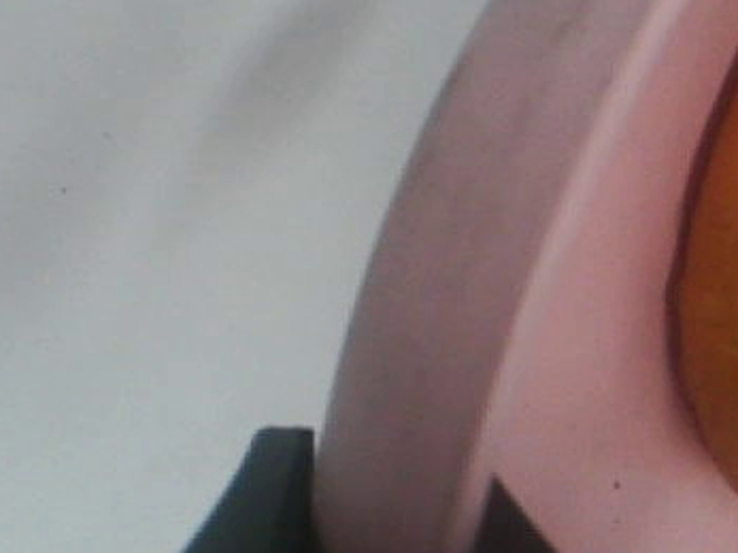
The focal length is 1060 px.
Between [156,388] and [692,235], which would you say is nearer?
[692,235]

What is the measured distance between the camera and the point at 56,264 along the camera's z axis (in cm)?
23.9

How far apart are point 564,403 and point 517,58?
2.56 inches

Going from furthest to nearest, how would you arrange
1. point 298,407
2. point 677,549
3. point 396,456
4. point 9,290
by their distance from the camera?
point 298,407
point 9,290
point 677,549
point 396,456

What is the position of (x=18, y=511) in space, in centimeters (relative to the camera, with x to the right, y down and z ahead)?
(-8.0, 5.3, 24.5)

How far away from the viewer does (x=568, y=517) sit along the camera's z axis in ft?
0.47

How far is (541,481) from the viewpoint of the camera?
0.453ft

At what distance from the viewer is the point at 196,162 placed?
0.26 meters

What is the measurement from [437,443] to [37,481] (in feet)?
0.61

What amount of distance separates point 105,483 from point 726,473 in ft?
0.50

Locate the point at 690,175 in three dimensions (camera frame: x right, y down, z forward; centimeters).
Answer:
(4.5, -1.4, 15.0)

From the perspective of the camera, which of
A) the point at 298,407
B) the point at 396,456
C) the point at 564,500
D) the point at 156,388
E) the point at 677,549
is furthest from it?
the point at 298,407

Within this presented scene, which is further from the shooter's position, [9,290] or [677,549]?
[9,290]

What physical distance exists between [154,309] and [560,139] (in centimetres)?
19.1

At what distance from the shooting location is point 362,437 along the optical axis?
0.09 meters

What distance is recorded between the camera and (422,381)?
0.267 ft

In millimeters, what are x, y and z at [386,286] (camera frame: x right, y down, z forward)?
(1, 1, 89)

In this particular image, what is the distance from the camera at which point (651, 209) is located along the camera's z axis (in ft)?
0.48

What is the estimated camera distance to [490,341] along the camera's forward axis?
0.250 feet

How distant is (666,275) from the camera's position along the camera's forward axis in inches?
5.96

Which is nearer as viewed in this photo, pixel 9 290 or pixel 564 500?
pixel 564 500

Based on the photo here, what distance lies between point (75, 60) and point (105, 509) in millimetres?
107

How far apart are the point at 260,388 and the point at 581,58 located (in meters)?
0.21
